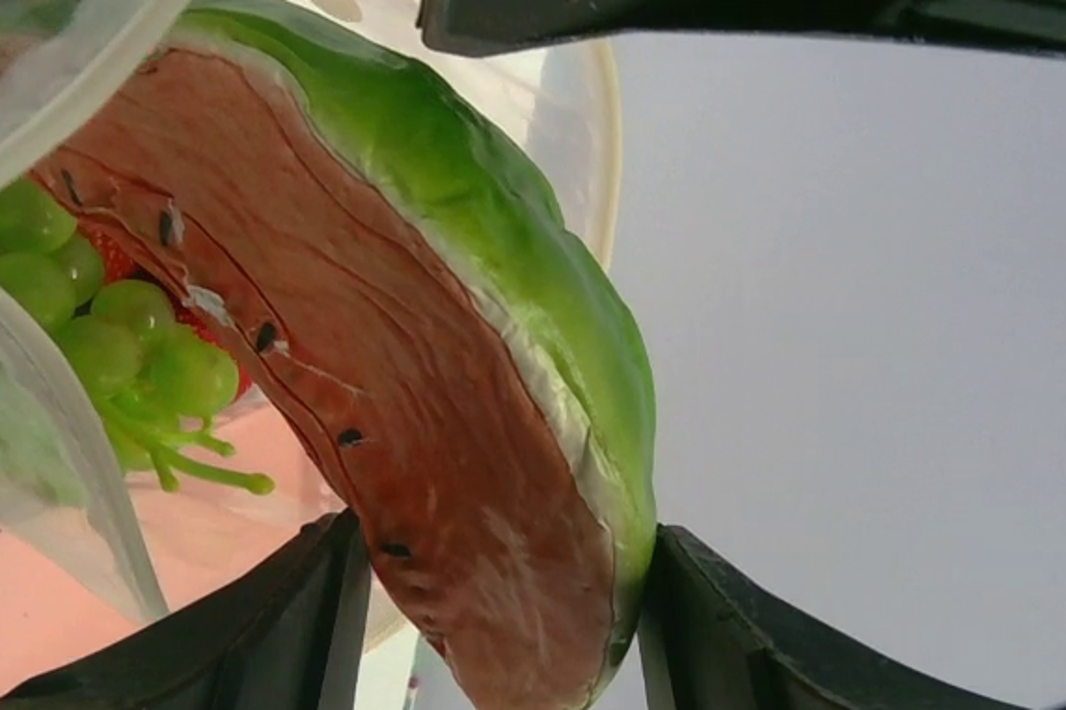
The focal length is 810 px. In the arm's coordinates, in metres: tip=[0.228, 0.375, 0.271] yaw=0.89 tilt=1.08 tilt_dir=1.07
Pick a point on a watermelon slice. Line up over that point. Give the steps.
Watermelon slice: pixel (286, 166)
Where the gripper would land: (124, 361)
Gap right in the picture ≈ -0.018 m (as if seen from straight overhead; perspective puts the point's pixel right of the landing spot)
Gap up in the picture ≈ 0.069 m
Picture right, in the arm's axes = (cos(yaw), sin(yaw)) = (cos(0.89), sin(0.89)) = (0.629, 0.777)
Picture up, in the arm's axes = (-sin(yaw), cos(yaw)) = (-0.777, 0.629)
Move = gap right × picture right + gap up × picture up = -0.018 × (0.629, 0.777) + 0.069 × (-0.777, 0.629) = (-0.065, 0.029) m
New position = tip + move = (0.228, 0.375) + (-0.065, 0.029) = (0.163, 0.404) m
Distance to move = √((-0.065)² + 0.029²) = 0.071 m
Lined up already (within 0.02 m)? 0.071 ≥ 0.02, so no
